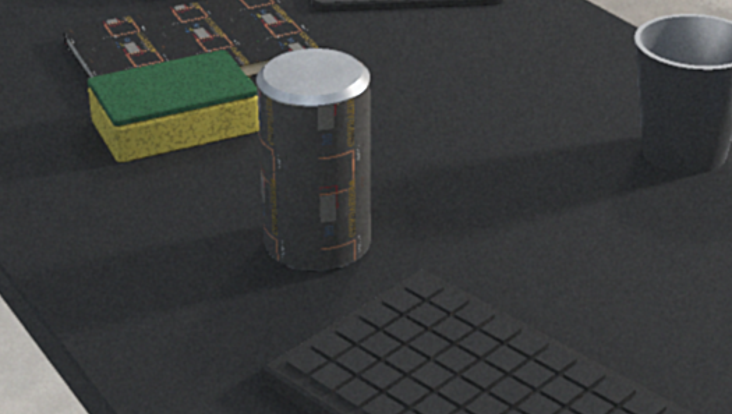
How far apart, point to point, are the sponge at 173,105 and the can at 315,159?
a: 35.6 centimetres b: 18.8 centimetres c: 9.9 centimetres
b

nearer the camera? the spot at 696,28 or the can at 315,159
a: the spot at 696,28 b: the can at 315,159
b

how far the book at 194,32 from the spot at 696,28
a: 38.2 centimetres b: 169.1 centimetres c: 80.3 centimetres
a

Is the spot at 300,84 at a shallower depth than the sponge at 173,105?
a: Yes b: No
a

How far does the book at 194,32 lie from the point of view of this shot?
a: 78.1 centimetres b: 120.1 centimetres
b

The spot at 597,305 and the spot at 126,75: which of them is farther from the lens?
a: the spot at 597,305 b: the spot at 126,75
b

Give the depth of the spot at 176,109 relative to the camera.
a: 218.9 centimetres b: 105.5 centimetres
b

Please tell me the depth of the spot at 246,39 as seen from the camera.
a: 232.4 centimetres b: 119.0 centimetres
b

